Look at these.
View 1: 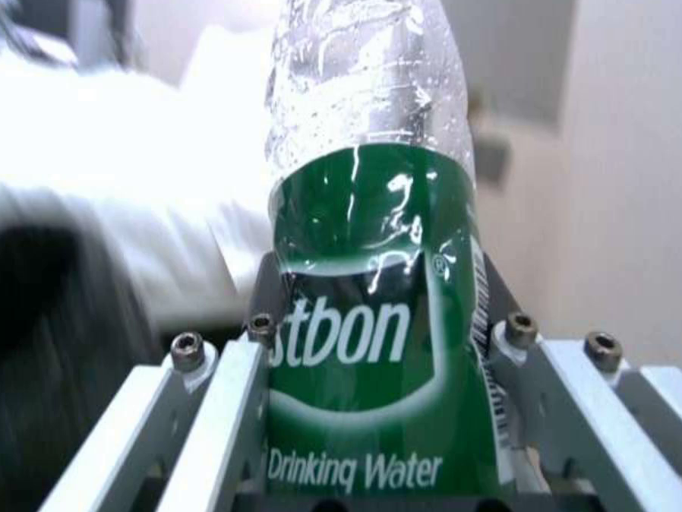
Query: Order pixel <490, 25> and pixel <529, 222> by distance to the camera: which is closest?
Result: pixel <490, 25>
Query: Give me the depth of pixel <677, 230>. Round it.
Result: 0.70m
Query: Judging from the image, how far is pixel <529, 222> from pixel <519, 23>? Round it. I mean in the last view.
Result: 0.42m
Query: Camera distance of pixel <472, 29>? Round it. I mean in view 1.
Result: 0.62m
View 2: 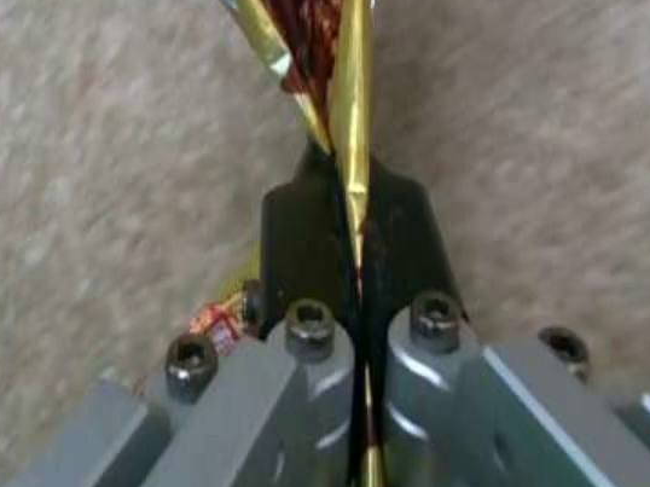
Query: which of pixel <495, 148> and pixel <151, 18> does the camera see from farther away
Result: pixel <151, 18>
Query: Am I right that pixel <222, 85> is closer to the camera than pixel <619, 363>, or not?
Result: nope
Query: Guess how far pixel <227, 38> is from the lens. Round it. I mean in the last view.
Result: 0.15m
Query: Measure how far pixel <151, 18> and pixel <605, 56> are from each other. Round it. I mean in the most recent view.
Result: 0.11m
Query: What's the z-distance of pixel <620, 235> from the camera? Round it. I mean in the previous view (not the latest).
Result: 0.77m
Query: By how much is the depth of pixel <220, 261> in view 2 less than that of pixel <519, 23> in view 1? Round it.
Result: 0.46m
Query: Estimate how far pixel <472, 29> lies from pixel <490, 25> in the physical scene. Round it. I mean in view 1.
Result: 0.03m
